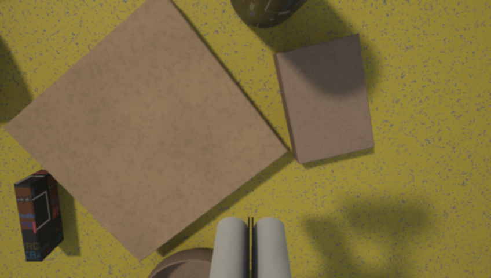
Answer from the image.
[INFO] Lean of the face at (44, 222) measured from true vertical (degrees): 0 degrees
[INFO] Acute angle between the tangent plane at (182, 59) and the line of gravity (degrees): 90 degrees
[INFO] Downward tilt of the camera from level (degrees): 76 degrees
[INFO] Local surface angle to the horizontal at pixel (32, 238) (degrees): 0 degrees
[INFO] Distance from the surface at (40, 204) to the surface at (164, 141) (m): 0.111 m
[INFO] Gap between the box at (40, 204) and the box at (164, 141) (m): 0.013 m
